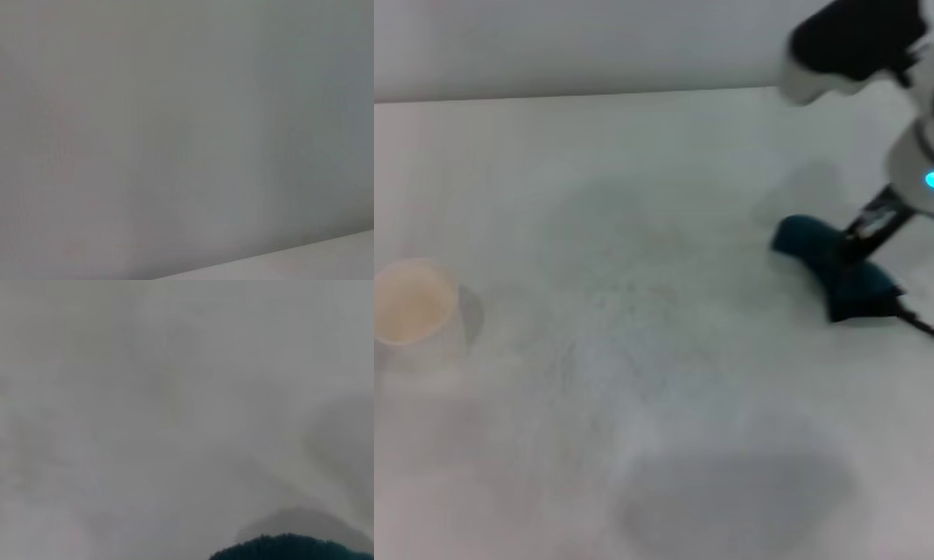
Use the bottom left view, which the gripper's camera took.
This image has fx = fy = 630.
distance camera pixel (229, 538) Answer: From the viewpoint of this photo, pixel (229, 538) is 24.2 cm away.
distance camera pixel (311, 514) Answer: From the viewpoint of this photo, pixel (311, 514) is 24.7 cm away.
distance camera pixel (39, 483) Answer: From the viewpoint of this photo, pixel (39, 483) is 24.3 cm away.
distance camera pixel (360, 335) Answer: From the viewpoint of this photo, pixel (360, 335) is 26.7 cm away.
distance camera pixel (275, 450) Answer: From the viewpoint of this photo, pixel (275, 450) is 25.3 cm away.
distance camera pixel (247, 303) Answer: From the viewpoint of this photo, pixel (247, 303) is 26.7 cm away.
